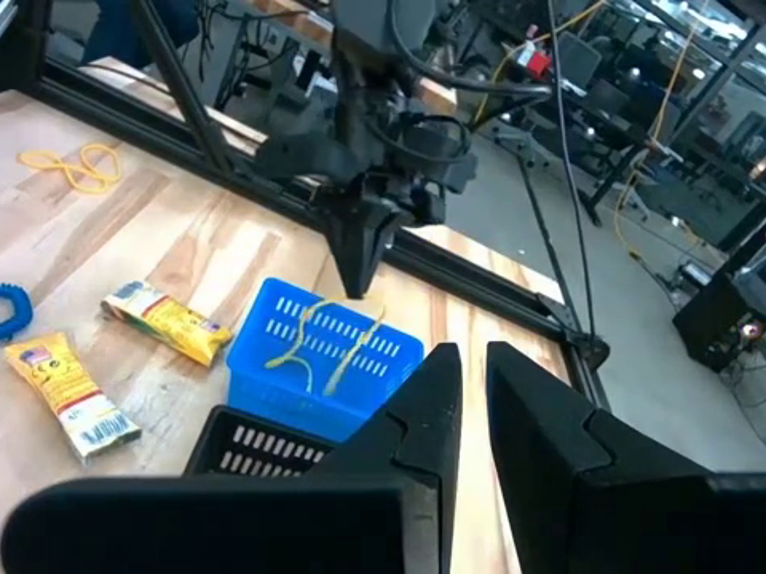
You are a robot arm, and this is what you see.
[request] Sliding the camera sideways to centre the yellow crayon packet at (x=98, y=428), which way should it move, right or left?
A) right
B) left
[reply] B
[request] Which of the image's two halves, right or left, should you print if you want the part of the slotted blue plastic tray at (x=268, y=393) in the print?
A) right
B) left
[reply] B
